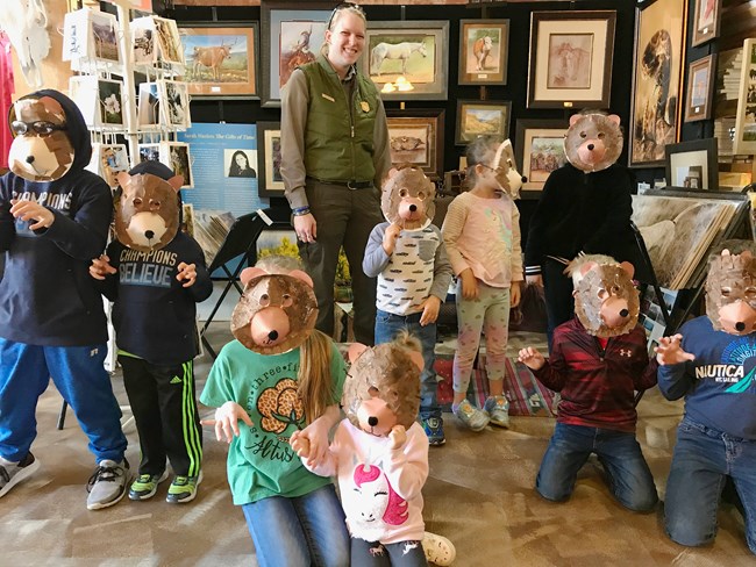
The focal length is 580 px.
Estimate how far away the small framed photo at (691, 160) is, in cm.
262.1
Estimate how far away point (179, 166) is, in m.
2.762
